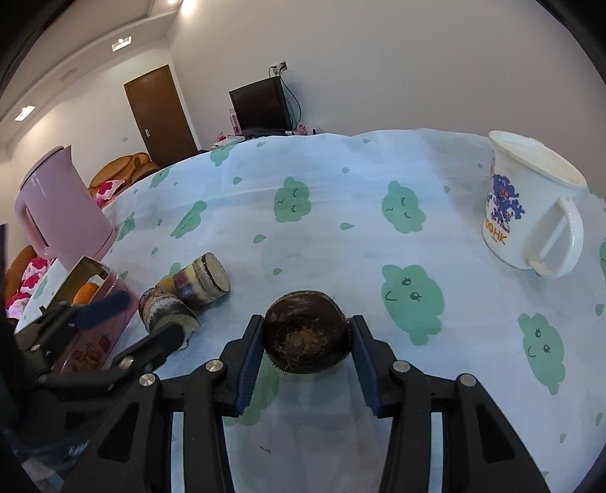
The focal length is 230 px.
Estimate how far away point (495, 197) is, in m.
0.136
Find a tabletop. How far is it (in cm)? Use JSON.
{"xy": [341, 197], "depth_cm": 24.5}
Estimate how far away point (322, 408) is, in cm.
10.9
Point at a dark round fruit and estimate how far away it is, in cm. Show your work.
Location: (306, 334)
Opposite edges: (301, 290), (311, 374)
Size in pixels = √((311 − 301)² + (374 − 290)²) = 85 px
Real size ≈ 4.2 cm
Distance = focal length × real size / size in pixels = 230 × 4.2 / 85 = 11.4 cm
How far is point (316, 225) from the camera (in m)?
0.224
